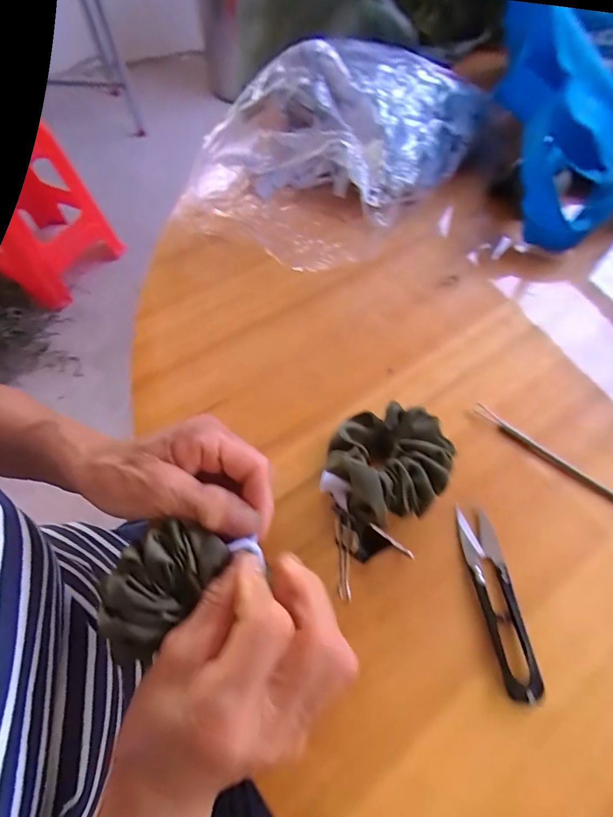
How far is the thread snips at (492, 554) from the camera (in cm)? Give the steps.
Opposite edges: (461, 510), (524, 704)
Real size ~ 11.9 cm
Size in the image = sqrt((524 - 461)**2 + (704 - 510)**2) = 204 px
Focal length ~ 410 px
Depth = focal length * real size / size in the image = 410 * 11.9 / 204 = 23.9 cm
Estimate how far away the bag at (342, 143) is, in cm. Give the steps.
Opposite edges: (393, 46), (295, 270)
Real size ~ 26.3 cm
Size in the image = sqrt((393 - 295)**2 + (270 - 46)**2) = 244 px
Depth = focal length * real size / size in the image = 410 * 26.3 / 244 = 44.2 cm
